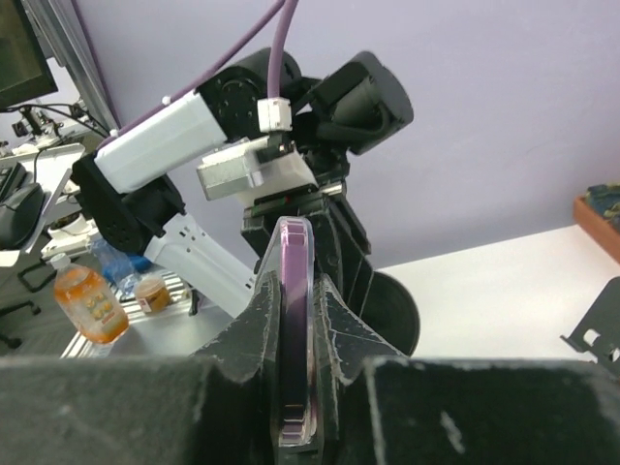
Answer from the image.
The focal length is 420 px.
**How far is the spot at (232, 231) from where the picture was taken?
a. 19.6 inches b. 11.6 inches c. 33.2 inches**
c

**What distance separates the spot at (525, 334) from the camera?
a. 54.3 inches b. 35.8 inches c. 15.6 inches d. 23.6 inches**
d

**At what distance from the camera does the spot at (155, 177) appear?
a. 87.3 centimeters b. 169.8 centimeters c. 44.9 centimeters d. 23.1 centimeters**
c

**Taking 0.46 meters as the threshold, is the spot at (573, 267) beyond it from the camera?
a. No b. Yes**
b

